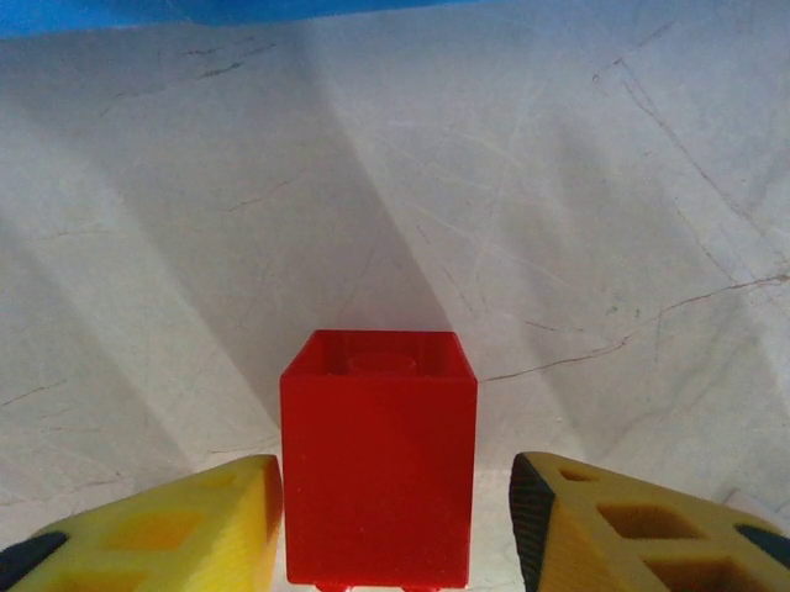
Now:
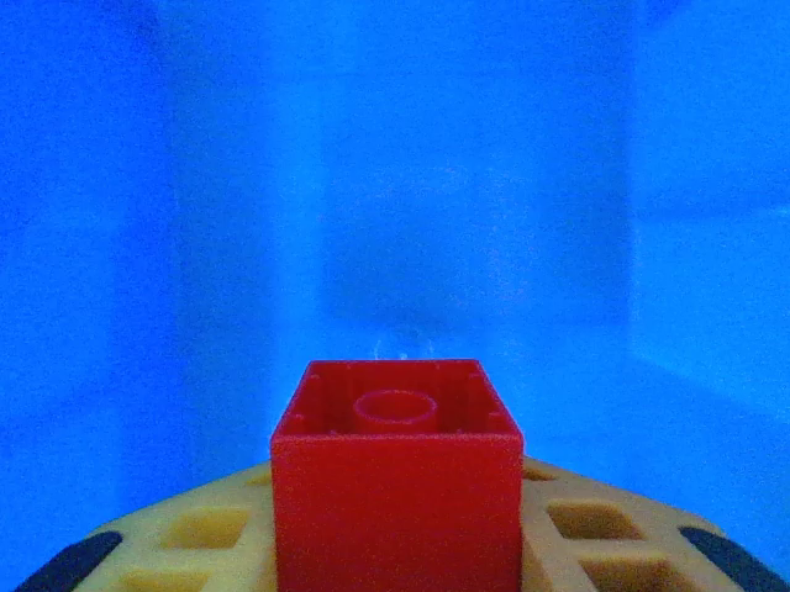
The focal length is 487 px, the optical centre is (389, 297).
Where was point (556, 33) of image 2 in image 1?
out of view
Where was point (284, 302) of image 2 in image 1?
out of view
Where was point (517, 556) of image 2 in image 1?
on the gripper
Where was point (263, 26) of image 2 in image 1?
out of view
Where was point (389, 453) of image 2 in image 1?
moved
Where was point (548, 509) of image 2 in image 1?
on the gripper
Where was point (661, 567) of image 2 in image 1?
on the gripper
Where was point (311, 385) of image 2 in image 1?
on the gripper
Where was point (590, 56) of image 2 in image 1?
out of view
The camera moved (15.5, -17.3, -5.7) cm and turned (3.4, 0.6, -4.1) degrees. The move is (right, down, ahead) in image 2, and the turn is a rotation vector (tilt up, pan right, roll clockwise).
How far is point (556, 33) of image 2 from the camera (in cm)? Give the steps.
Match in image 1: out of view, so can't triangulate
Depth ≈ 12.6 cm
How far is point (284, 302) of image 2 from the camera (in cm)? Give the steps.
Match in image 1: out of view, so can't triangulate
Depth ≈ 13.6 cm
